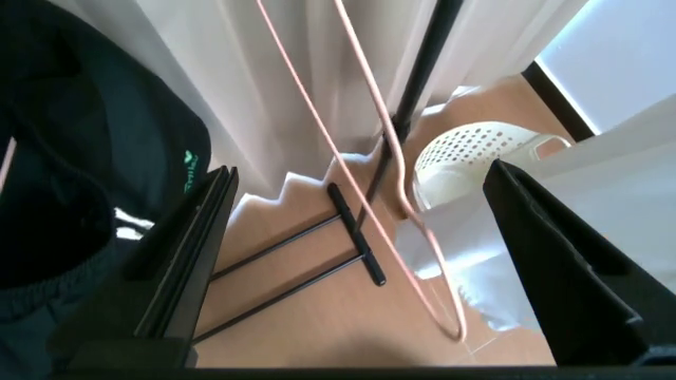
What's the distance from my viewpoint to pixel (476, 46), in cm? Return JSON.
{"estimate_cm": 103.2}
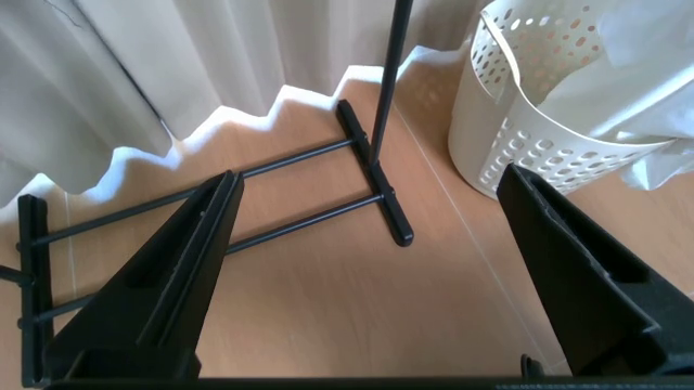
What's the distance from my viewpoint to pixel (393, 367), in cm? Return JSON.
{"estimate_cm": 66.4}
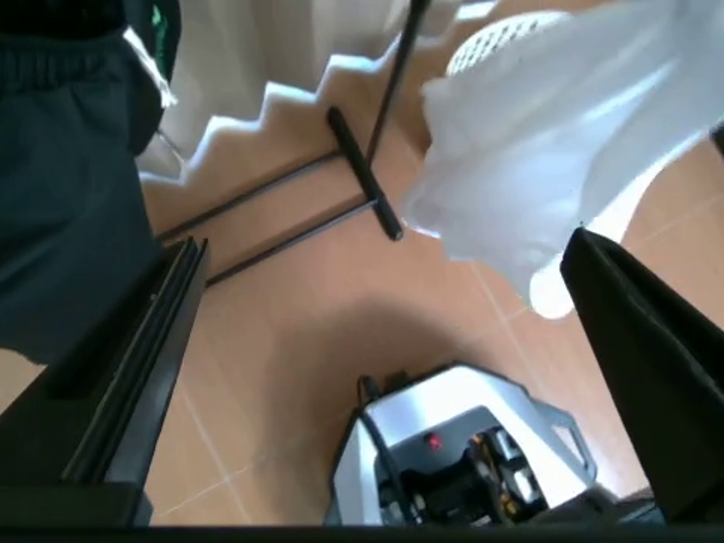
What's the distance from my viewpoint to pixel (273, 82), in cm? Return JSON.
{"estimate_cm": 127.0}
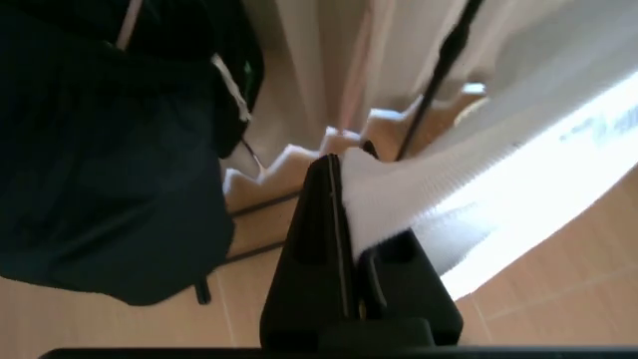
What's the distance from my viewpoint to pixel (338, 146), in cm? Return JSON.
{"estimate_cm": 131.3}
